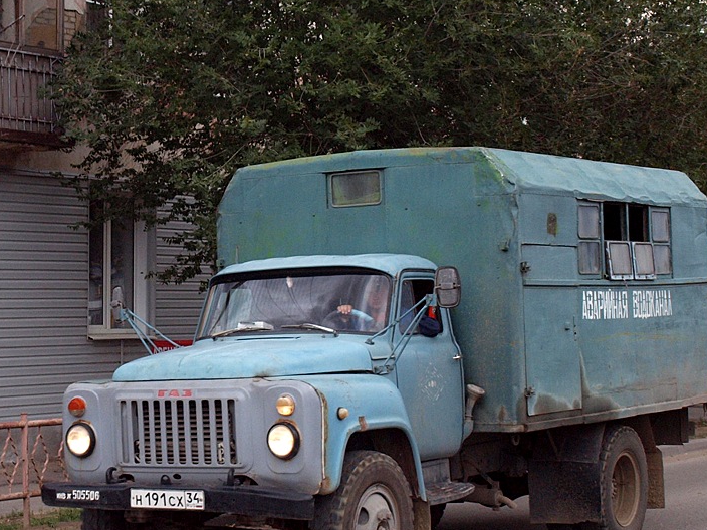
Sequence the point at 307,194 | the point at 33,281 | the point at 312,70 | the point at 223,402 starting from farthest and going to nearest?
the point at 33,281
the point at 312,70
the point at 307,194
the point at 223,402

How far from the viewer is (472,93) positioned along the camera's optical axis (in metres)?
14.8

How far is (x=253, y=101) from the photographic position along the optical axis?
14.2 metres

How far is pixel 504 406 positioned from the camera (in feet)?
30.2

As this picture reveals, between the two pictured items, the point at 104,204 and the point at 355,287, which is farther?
the point at 104,204

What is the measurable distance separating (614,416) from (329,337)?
3038 millimetres

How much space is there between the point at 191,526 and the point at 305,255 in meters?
2.51

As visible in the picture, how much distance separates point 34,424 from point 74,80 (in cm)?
540

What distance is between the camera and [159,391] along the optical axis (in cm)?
792

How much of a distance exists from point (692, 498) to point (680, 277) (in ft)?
9.77

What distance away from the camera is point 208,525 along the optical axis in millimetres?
8099

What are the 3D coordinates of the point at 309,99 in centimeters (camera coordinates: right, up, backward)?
(-49, 185, -1423)

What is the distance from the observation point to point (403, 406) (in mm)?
8254

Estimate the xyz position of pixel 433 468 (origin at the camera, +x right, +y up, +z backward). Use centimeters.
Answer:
(56, -143, -893)

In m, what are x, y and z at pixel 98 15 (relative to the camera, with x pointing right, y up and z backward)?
(-3.46, 3.39, -17.26)

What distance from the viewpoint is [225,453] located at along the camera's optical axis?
7.67 meters

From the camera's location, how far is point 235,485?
7.59 meters

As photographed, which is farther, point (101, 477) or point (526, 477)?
point (526, 477)

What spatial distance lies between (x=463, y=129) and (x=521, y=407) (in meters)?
6.55

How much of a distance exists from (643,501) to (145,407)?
4.80 meters

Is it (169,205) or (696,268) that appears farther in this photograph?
(169,205)

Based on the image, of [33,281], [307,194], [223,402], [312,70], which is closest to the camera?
[223,402]

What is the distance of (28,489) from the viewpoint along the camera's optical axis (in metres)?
11.0
